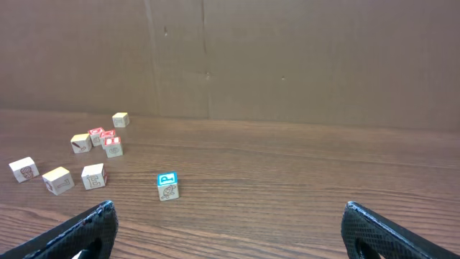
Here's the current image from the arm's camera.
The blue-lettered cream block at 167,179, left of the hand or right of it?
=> Left.
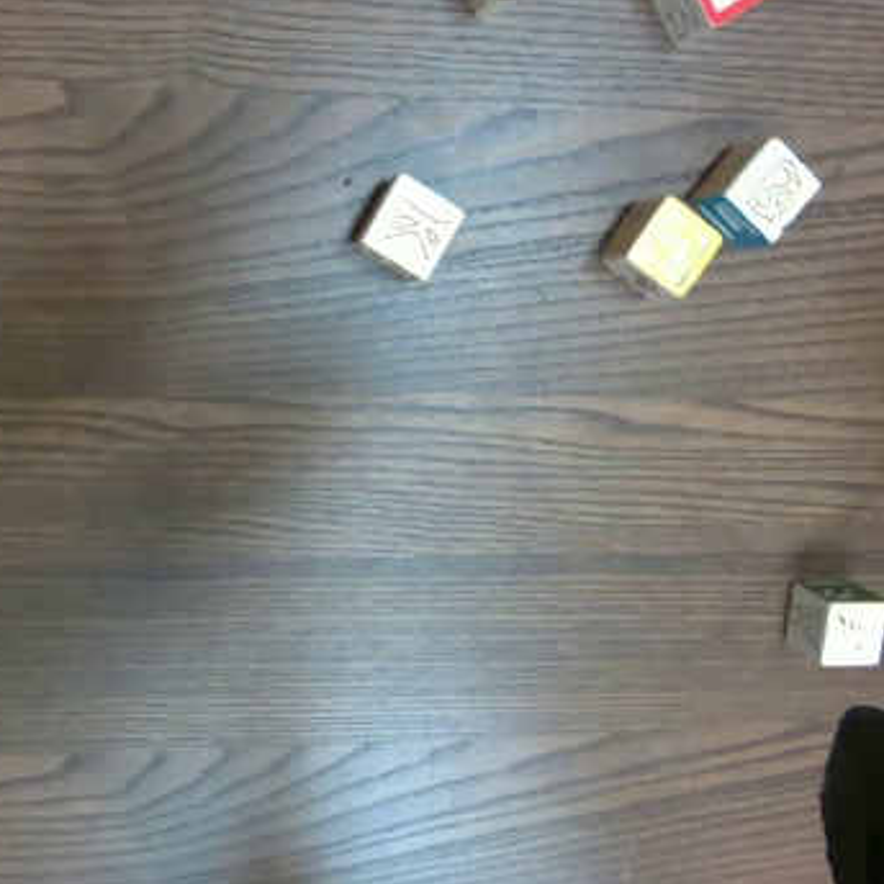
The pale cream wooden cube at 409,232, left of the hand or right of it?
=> Right.
